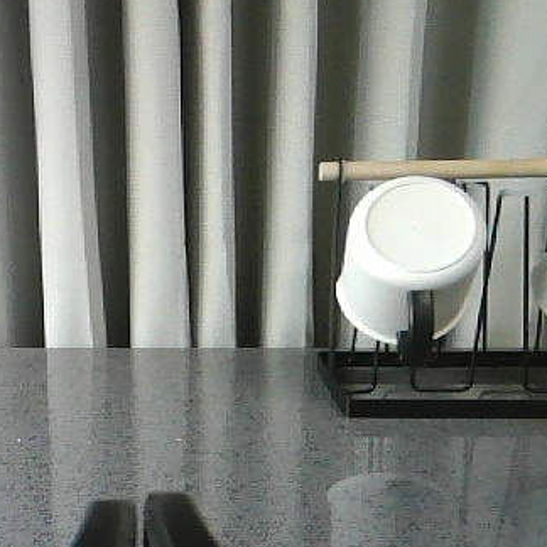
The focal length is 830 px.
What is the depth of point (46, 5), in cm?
70.4
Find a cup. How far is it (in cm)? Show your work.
Location: (414, 235)
Endpoints: (380, 340), (437, 179)
Span in pixels = sqrt((437 - 380)**2 + (340 - 179)**2) = 171 px
Physical span ~ 11.6 cm
Depth = focal length * physical span / span in pixels = 830 * 11.6 / 171 = 56.3 cm
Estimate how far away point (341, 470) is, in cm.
51.4
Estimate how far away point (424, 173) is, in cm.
61.0
